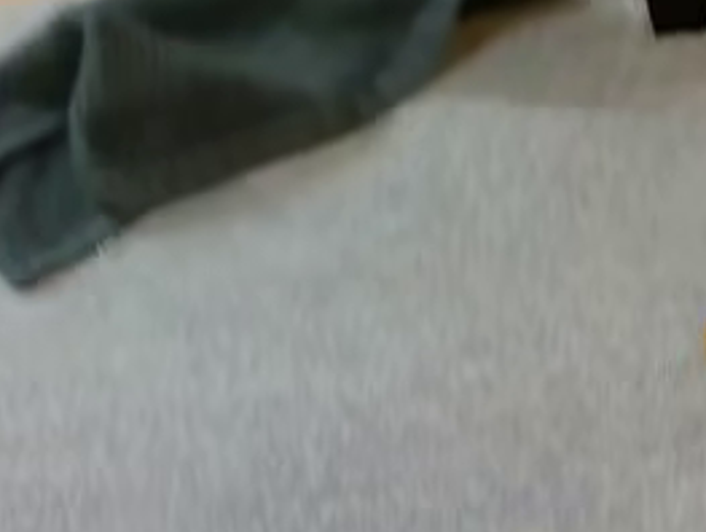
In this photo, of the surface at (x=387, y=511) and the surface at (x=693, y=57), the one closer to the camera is the surface at (x=387, y=511).
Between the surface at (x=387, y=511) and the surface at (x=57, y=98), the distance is 24 centimetres.
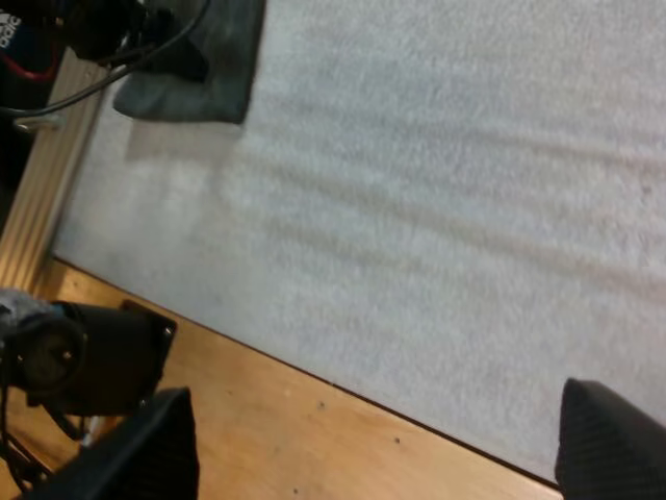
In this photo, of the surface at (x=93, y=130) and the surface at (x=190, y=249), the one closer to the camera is the surface at (x=190, y=249).
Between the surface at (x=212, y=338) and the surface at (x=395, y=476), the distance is 21 centimetres.
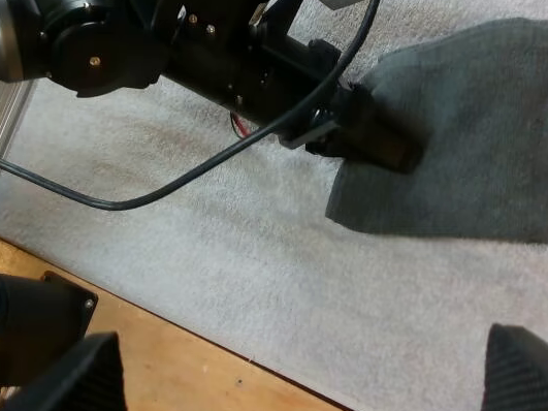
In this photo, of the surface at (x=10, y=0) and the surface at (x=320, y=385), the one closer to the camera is the surface at (x=10, y=0).
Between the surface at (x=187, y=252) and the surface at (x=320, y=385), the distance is 17 centimetres.
